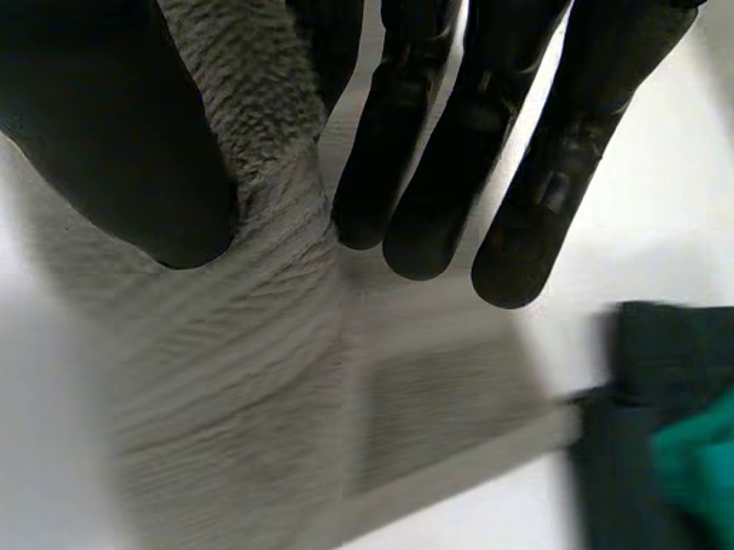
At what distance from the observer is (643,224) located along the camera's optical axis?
0.433 metres

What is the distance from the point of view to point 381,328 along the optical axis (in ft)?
0.864

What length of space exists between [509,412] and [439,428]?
49 millimetres

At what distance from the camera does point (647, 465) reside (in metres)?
0.270

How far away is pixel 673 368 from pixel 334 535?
218 mm

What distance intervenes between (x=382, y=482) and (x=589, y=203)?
0.831 ft

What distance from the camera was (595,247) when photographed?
38.7 centimetres

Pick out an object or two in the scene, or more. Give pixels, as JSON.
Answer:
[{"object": "grey towel", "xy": [243, 368]}]

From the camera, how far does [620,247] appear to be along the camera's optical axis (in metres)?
0.406

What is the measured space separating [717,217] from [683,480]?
12.81 inches

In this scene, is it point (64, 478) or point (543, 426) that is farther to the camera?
point (543, 426)

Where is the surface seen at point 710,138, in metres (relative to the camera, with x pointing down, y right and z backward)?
(-0.131, 0.331, -0.560)

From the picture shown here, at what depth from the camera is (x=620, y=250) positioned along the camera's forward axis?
405 millimetres

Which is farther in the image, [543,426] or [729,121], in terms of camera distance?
[729,121]

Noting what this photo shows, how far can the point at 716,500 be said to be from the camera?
267 millimetres

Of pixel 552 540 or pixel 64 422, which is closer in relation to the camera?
pixel 64 422

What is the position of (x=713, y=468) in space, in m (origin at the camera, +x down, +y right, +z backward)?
(0.091, 0.162, -0.267)

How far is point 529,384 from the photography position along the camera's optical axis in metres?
0.312
